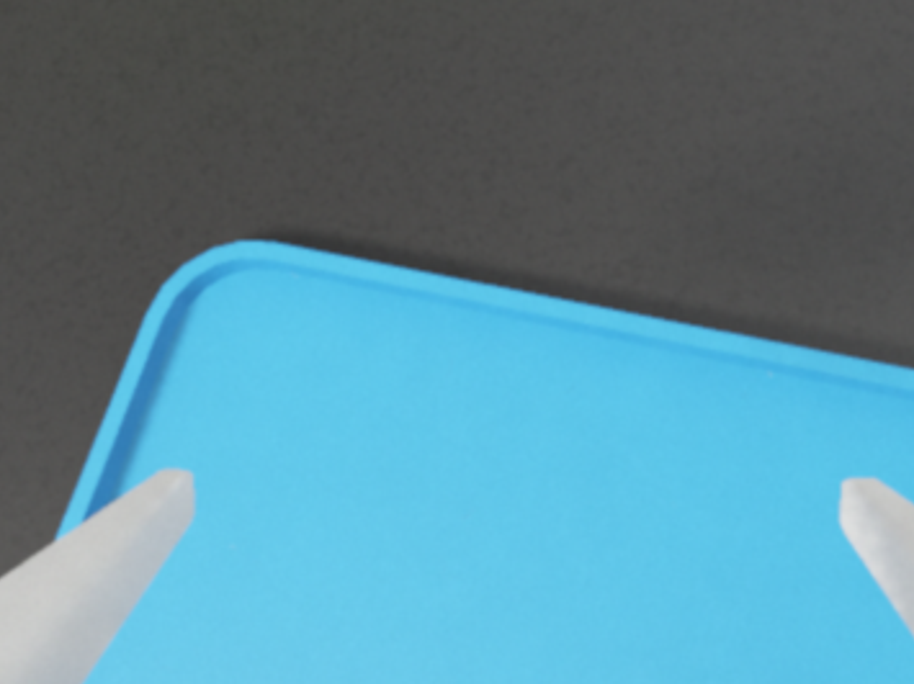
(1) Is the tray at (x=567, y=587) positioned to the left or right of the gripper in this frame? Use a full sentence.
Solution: Relative to the end effector, the tray at (x=567, y=587) falls on the right.
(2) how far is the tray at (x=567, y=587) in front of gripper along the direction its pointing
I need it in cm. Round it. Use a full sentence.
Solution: The gripper's remaining advance to be level with the tray at (x=567, y=587) is 10 centimeters.
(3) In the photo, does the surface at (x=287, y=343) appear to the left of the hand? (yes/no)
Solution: yes
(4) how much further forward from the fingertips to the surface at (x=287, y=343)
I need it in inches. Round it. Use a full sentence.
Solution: Counting only the direction the gripper points, the surface at (x=287, y=343) is ahead of the jaw tips by 6 inches.
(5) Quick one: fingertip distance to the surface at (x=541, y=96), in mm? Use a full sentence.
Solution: The distance separating the surface at (x=541, y=96) from the fingertips is 189 millimeters.
